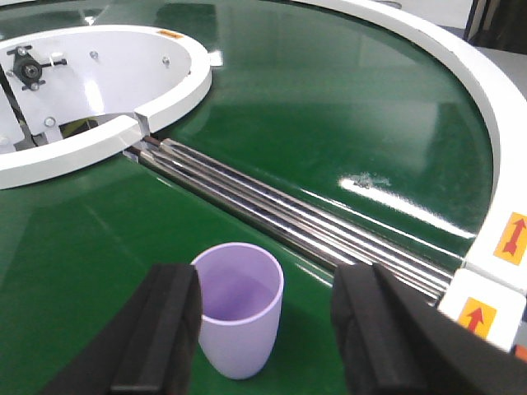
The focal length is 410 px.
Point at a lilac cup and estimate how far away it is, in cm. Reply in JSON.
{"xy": [240, 276], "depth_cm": 35.7}
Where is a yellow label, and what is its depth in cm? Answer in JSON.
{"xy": [476, 317], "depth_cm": 34.8}
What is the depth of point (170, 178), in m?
0.591
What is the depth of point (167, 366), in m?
0.079
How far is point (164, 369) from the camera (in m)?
0.077
